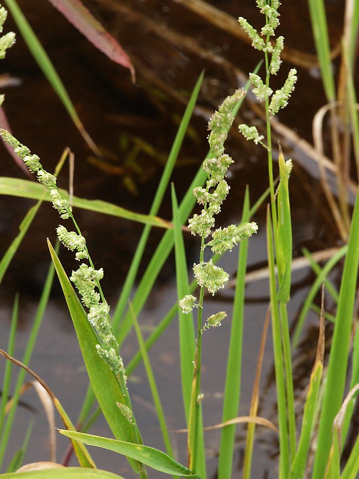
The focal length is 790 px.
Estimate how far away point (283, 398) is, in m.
0.344
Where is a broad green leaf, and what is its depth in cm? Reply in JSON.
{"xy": [97, 365], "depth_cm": 28.0}
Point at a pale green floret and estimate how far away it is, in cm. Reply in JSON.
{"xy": [231, 236], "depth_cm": 24.8}
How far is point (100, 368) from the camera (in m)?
0.280
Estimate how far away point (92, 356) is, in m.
0.280
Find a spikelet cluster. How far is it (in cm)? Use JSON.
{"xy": [213, 208], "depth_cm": 24.0}
